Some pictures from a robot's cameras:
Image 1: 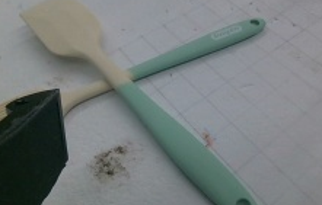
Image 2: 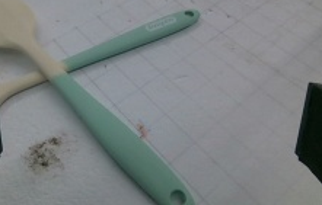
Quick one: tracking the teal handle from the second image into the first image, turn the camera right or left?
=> right
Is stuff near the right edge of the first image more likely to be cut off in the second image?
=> no
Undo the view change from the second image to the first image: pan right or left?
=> right
